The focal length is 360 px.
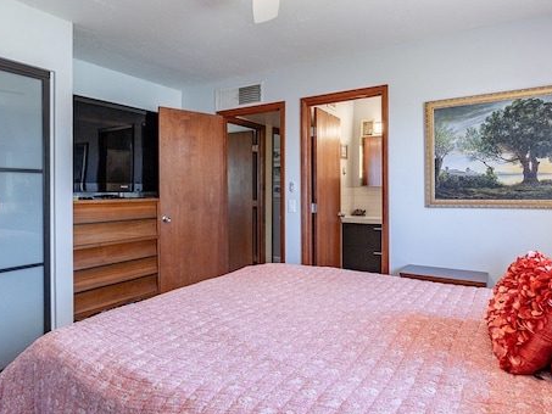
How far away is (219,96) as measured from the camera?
13.3ft

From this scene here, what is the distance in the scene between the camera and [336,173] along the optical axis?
427cm

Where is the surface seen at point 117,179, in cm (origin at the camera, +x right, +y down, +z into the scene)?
(-148, -26, 332)

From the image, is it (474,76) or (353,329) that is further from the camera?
(474,76)

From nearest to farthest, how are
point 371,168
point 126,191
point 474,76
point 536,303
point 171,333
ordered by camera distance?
point 536,303
point 171,333
point 474,76
point 126,191
point 371,168

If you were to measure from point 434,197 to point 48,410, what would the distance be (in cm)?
282

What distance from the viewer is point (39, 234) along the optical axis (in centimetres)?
247

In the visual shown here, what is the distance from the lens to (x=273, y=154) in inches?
215

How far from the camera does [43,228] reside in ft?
8.12

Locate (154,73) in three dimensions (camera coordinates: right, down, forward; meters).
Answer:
(-1.28, -1.40, 3.72)

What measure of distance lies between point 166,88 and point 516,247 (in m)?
3.79

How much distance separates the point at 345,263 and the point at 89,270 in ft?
9.28

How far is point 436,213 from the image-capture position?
118 inches

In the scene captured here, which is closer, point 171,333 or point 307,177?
point 171,333

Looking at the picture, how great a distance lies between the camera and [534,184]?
2.67 meters

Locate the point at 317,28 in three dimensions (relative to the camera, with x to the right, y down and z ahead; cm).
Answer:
(31, -135, 271)

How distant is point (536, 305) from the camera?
1061mm

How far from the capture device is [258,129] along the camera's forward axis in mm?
5042

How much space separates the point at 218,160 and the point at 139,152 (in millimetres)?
886

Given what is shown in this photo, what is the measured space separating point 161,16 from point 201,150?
63.1 inches

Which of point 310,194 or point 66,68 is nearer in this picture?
point 66,68

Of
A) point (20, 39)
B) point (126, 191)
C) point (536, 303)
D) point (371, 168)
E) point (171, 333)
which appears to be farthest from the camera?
point (371, 168)

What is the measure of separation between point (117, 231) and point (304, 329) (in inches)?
97.1
